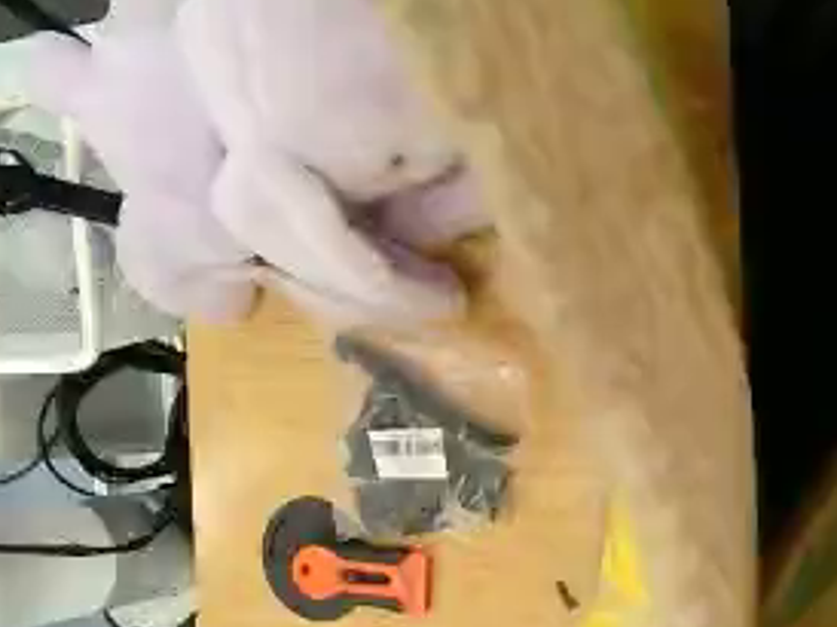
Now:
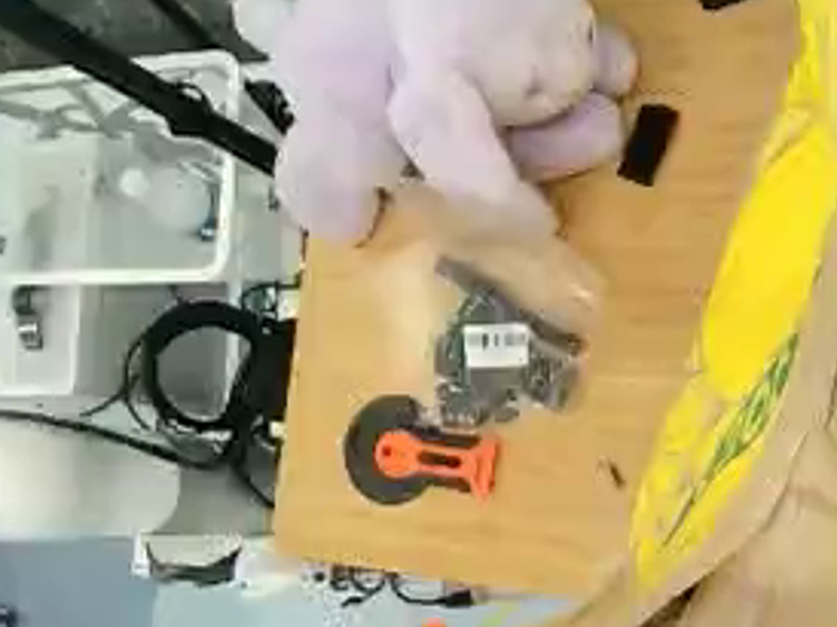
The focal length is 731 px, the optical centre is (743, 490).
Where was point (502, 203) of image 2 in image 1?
[374, 301]
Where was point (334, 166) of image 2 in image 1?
[180, 248]
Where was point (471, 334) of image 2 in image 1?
[379, 442]
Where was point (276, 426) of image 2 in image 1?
hidden
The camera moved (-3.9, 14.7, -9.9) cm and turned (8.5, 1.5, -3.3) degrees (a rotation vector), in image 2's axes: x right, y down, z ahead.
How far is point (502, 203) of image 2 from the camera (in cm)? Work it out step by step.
Match in image 1: (374, 301)
Lens distortion: small
Corrected for the turn = (374, 301) rotated by (-8.5, -1.5, 3.3) degrees = (369, 391)
Parallax in y = 391 − 203 = 188 px
Pixels from centre = 391 − 490 = -99 px
Depth = (focal length × move down − pixels from centre × move ahead) ÷ parallax = (731 × 14.7 − (-99) × (-9.9)) ÷ 188 = (10745.7 − 980.1) ÷ 188 = 9765.6 ÷ 188 = 51.9 cm
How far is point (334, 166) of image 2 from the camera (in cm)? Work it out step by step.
Match in image 1: (180, 248)
Lens distortion: small
Corrected for the turn = (180, 248) rotated by (-8.5, -1.5, 3.3) degrees = (184, 329)
Parallax in y = 329 − 166 = 163 px
Pixels from centre = 329 − 490 = -161 px
Depth = (focal length × move down − pixels from centre × move ahead) ÷ parallax = (731 × 14.7 − (-161) × (-9.9)) ÷ 163 = (10745.7 − 1593.9) ÷ 163 = 9151.8 ÷ 163 = 56.1 cm
